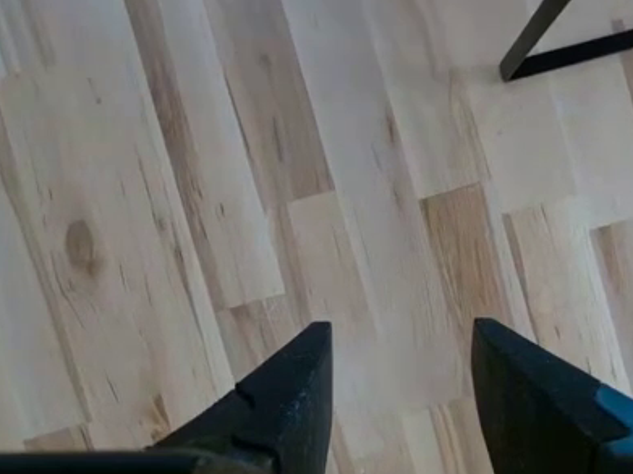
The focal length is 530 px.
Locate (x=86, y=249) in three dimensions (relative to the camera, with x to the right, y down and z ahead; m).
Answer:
(-0.134, 0.008, 0.318)

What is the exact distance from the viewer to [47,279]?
0.320 meters

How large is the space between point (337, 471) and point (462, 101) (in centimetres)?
22.9

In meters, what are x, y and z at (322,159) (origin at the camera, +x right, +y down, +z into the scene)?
(0.004, -0.045, 0.307)

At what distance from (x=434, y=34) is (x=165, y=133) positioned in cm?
16.5

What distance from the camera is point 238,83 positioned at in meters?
0.311

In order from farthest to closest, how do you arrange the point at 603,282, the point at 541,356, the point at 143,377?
the point at 143,377, the point at 603,282, the point at 541,356

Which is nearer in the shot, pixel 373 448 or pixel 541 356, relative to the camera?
pixel 541 356

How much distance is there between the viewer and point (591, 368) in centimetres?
29.3

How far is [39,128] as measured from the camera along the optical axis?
1.051 ft

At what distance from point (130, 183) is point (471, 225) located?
200mm

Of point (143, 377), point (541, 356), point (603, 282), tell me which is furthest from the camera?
point (143, 377)

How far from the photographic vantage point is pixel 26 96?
321 millimetres

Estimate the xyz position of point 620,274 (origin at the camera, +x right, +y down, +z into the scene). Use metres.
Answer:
(0.177, 0.022, 0.292)

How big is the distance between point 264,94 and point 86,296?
0.518ft

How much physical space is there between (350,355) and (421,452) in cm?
7.1

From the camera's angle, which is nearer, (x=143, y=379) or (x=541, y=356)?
(x=541, y=356)

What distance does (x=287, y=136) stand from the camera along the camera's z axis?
308 millimetres

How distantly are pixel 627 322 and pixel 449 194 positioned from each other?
0.420 ft

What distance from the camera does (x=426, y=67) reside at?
302 millimetres

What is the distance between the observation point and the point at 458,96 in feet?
0.985

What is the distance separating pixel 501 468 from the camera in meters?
0.085
